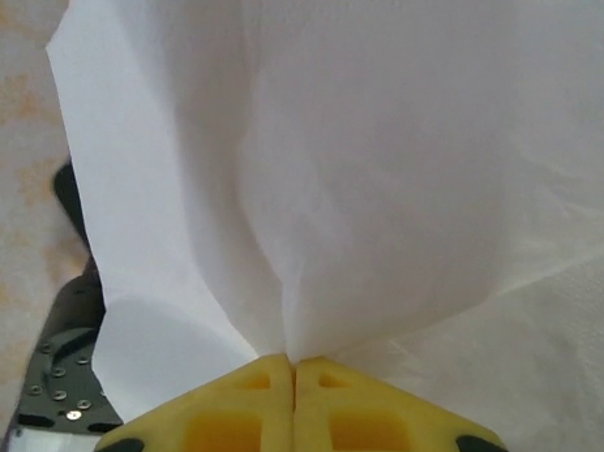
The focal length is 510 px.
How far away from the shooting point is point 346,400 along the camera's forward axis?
0.246 feet

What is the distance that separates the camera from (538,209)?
161 millimetres

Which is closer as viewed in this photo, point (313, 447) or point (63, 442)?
point (313, 447)

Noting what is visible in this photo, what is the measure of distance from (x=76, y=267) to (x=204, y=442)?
21.79 inches

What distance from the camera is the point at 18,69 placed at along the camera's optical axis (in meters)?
0.496

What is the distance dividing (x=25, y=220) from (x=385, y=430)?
0.567m

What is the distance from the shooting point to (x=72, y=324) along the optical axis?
0.258m

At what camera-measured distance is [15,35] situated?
0.485m

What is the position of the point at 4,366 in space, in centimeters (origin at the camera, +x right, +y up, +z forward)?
(-34.6, -16.4, 59.8)

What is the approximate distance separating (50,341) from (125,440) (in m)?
0.220

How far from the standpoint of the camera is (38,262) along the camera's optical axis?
563 mm

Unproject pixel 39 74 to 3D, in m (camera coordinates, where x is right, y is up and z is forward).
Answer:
(-0.266, 0.153, 0.501)

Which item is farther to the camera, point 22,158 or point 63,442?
point 22,158

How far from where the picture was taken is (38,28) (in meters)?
0.486

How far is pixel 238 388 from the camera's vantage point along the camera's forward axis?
3.09 inches

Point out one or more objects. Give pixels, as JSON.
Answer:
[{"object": "napkin", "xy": [395, 115]}]
